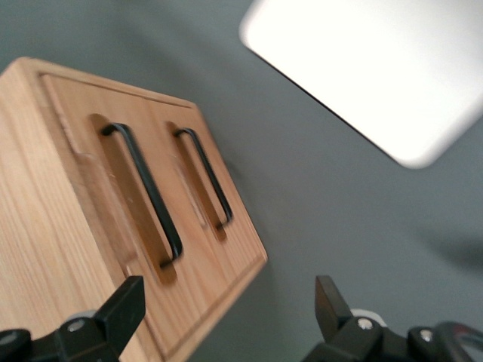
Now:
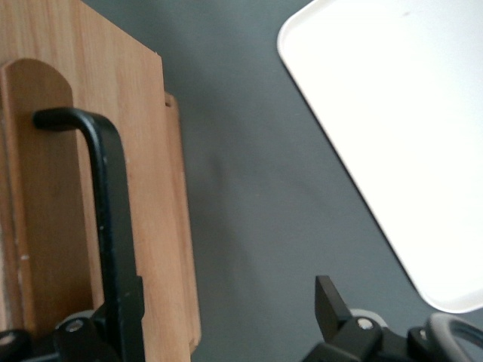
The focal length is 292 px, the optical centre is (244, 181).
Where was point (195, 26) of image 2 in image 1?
[193, 53]
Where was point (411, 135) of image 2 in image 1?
[354, 65]
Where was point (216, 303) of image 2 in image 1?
[269, 231]
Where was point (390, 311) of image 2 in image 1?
[386, 188]
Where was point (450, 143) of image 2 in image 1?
[380, 60]
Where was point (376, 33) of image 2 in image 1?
[307, 11]
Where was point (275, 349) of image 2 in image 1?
[319, 247]
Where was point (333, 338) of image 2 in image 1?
on the gripper
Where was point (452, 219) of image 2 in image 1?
[402, 109]
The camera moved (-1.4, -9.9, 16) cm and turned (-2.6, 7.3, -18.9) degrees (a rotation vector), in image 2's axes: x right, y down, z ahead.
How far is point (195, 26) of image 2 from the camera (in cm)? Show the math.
In image 1: (193, 53)
Lens distortion: small
Without the rotation = (193, 53) rotated by (2.6, -7.3, 18.9) degrees = (202, 18)
Shift in y = 18 - 26 = -8 px, too small to triangulate
Depth ~ 37.9 cm
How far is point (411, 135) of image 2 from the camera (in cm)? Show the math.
In image 1: (354, 65)
Lens distortion: small
Without the rotation = (354, 65) rotated by (2.6, -7.3, 18.9) degrees = (347, 90)
Shift in x = 347 - 411 = -64 px
Pixels from centre = 347 - 244 = 103 px
Depth = (focal length * move right - pixels from centre * move ahead) / shift = (292 * (-1.4) - 103 * 16) / (-64) = (-408.8 - 1648) / (-64) = -2056.8 / (-64) = 32.1 cm
